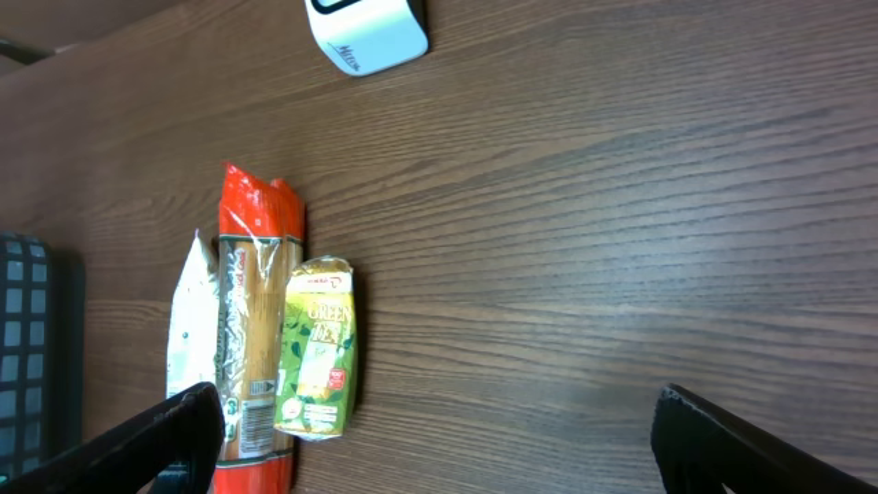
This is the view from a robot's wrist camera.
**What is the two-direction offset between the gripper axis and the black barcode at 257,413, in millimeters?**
Go 144 millimeters to the left and 199 millimeters down.

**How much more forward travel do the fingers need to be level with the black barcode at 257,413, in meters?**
0.194 meters.

